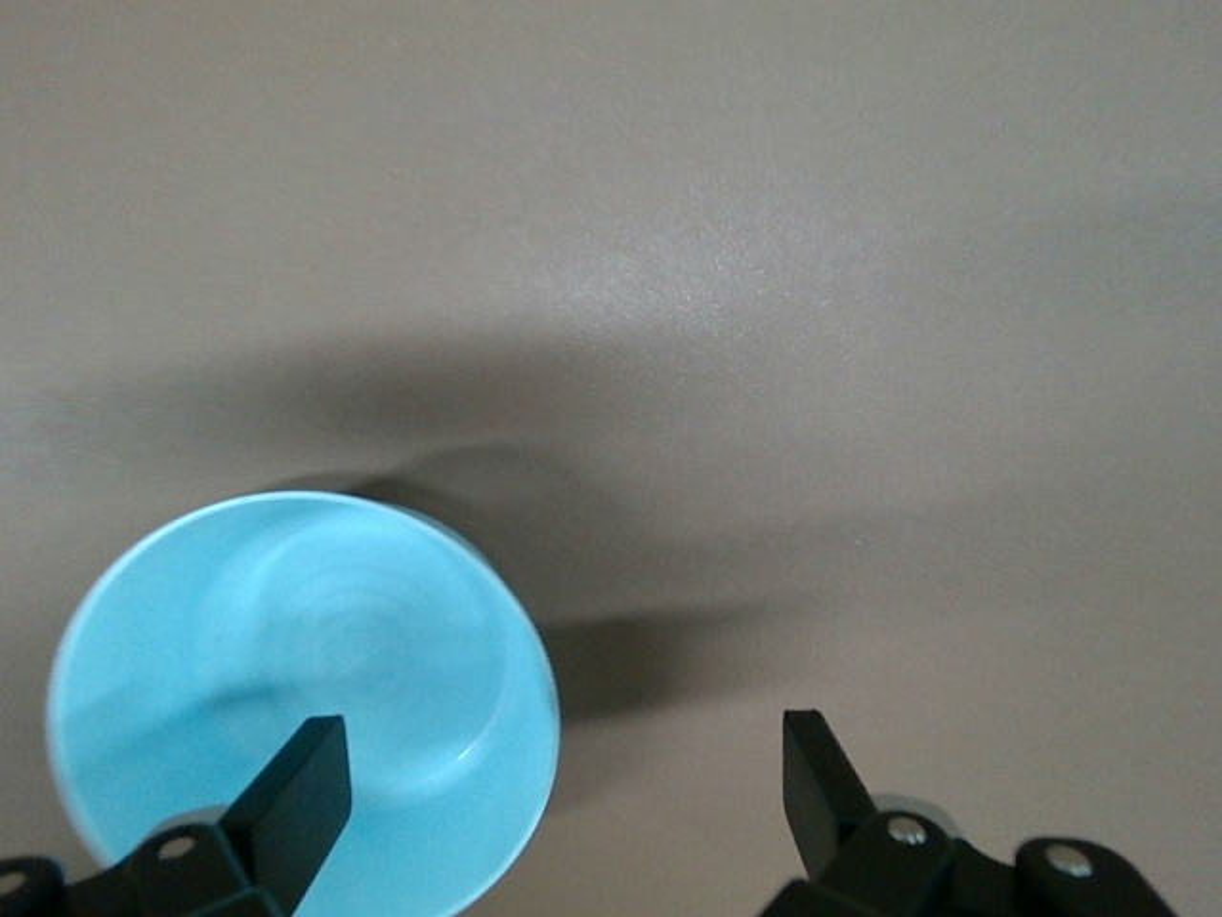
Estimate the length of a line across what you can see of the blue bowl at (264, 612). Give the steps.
Actual size ≈ 12.2 cm
Edge pixels: (66, 635), (554, 767)
Apparent size = √((554 − 66)² + (767 − 635)²) = 506 px
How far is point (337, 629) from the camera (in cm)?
22.3
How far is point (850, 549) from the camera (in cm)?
23.0
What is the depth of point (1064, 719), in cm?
24.2
